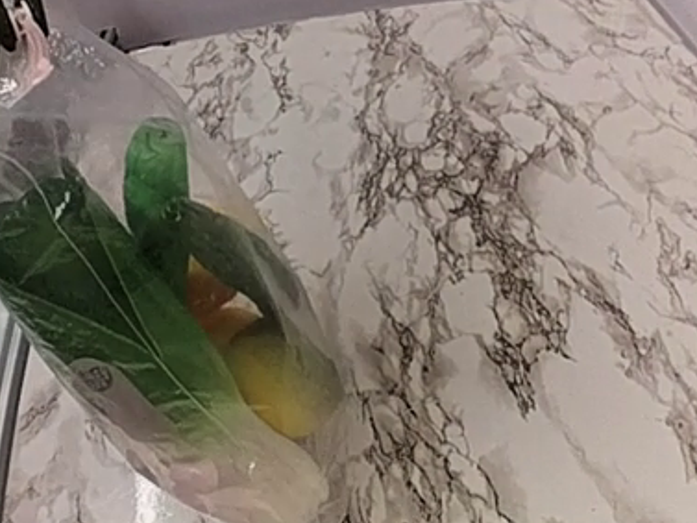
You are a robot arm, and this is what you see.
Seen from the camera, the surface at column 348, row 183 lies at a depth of 22.3 inches.
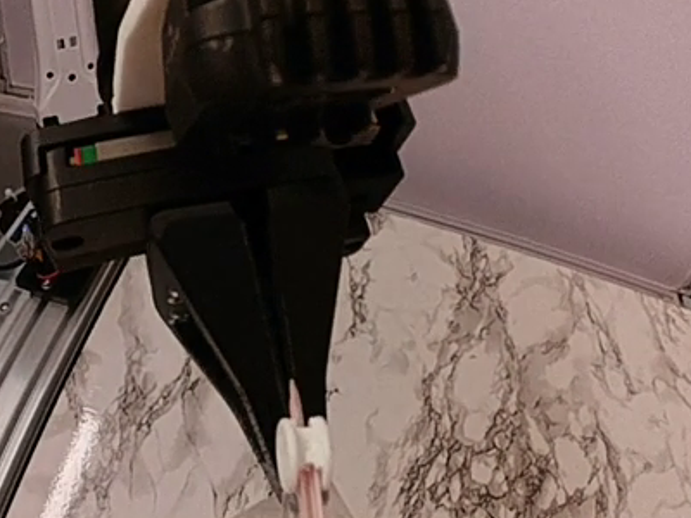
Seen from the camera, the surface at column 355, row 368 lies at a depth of 20.9 inches.
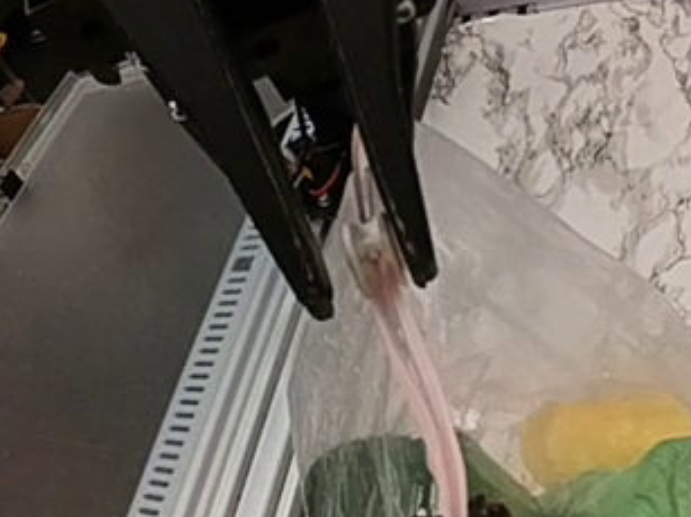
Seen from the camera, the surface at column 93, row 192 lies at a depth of 31.7 inches.
